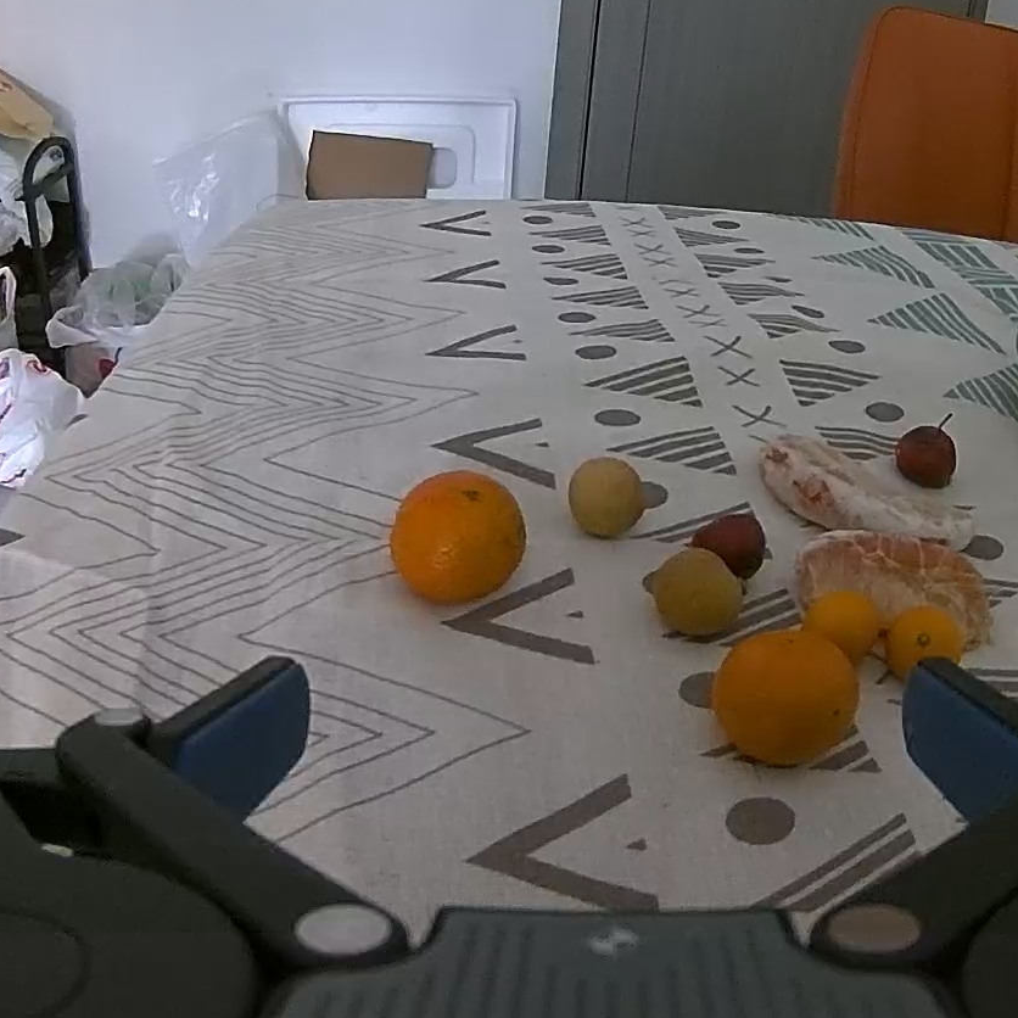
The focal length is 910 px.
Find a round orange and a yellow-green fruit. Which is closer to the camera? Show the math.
Round orange: at (460, 524), depth ~ 26.6 cm
Yellow-green fruit: at (603, 497), depth ~ 30.6 cm
Comparison: 26.6 < 30.6
Answer: round orange
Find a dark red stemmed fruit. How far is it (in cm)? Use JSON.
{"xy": [927, 458], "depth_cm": 35.5}
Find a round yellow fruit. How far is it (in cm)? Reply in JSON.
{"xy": [921, 635], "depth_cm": 26.0}
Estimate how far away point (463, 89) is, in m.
1.669
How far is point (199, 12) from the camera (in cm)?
149.2
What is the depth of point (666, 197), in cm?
183.0
